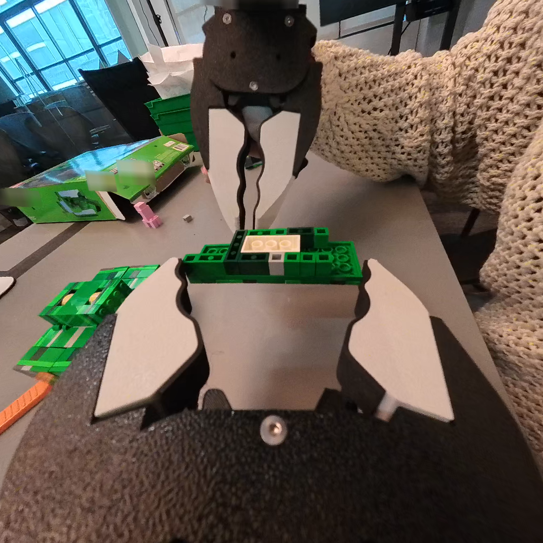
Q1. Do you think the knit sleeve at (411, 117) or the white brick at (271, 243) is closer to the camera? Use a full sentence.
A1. Of the white brick at (271, 243) and the knit sleeve at (411, 117), the one nearer the lens is the white brick.

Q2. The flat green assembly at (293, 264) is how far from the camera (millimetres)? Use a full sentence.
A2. Seen from the camera, the flat green assembly at (293, 264) lies at a depth of 116 millimetres.

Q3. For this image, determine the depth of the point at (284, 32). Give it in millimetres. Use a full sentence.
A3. From the lens, the point at (284, 32) is about 147 millimetres away.

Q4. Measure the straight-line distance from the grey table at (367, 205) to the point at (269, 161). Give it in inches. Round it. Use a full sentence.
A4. The grey table at (367, 205) and the point at (269, 161) sit about 7 inches from each other.

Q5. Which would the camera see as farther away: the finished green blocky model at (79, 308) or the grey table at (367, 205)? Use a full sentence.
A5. Comparing how far the finished green blocky model at (79, 308) and the grey table at (367, 205) are from the camera, the farther is the grey table.

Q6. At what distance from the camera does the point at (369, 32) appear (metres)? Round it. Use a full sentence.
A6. The point at (369, 32) has a depth from the camera of 2.88 metres.

